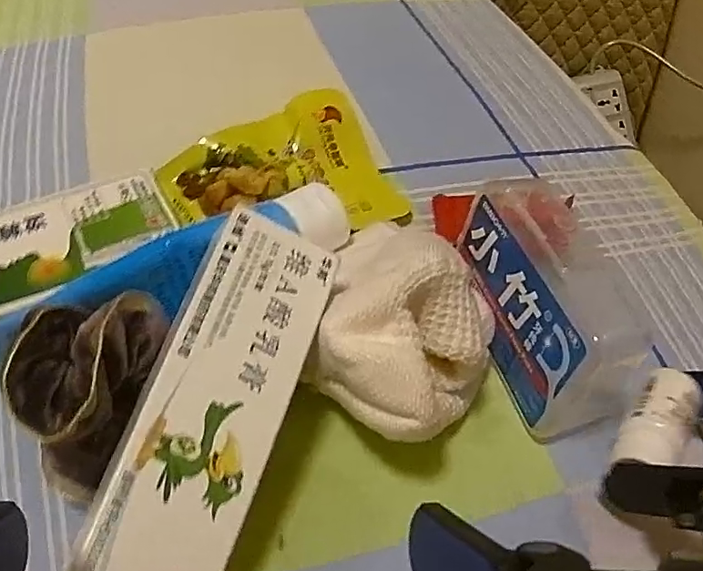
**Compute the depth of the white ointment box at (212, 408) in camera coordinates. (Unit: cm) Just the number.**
18.5

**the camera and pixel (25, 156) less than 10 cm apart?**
no

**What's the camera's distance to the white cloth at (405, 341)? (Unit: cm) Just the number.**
20.0

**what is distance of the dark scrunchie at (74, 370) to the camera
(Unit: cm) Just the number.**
18.5

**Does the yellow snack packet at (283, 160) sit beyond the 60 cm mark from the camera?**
no

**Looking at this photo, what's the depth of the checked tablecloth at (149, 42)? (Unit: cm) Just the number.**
38.7

